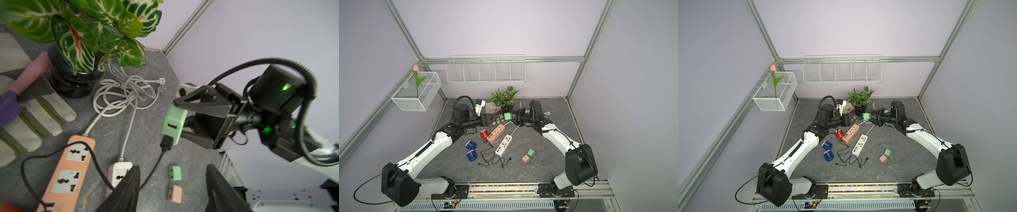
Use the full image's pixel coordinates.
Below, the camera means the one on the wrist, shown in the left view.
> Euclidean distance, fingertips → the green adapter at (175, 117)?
5.6 centimetres
